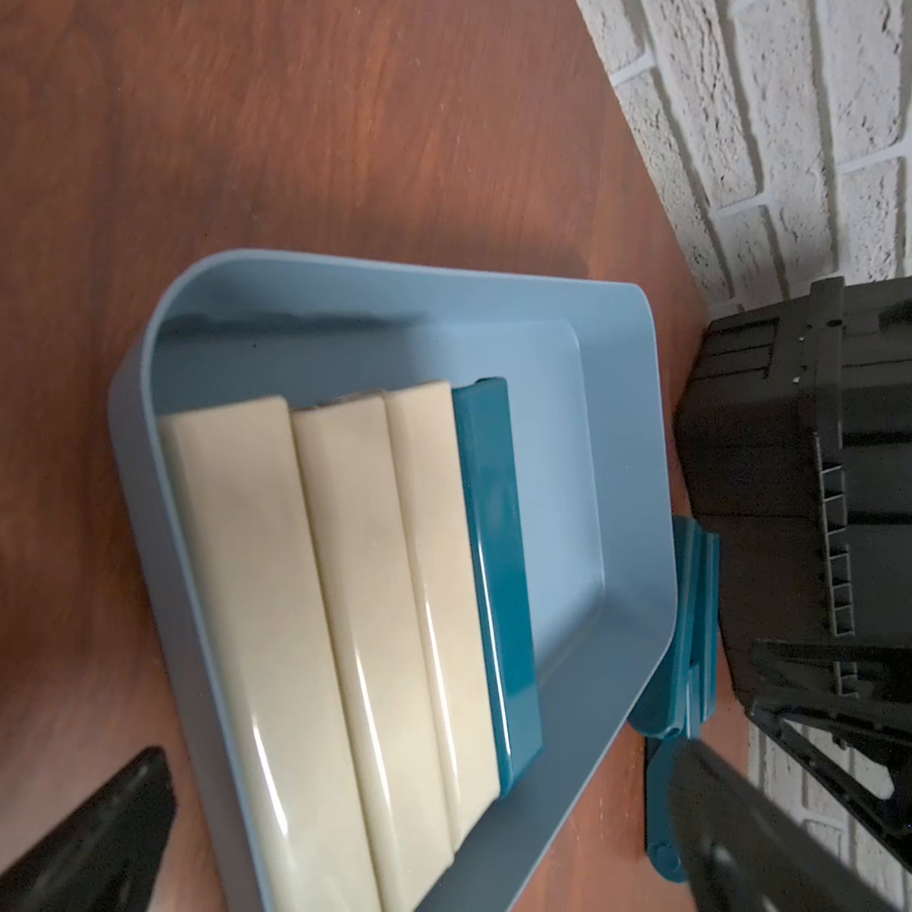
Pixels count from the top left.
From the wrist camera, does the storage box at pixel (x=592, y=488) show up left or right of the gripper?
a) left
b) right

b

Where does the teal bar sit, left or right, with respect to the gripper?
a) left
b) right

b

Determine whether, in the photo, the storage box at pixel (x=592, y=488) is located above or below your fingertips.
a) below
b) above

b

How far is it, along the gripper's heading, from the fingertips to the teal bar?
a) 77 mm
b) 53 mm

a

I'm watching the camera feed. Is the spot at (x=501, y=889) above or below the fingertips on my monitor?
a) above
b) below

b

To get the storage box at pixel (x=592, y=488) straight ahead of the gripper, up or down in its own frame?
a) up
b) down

b

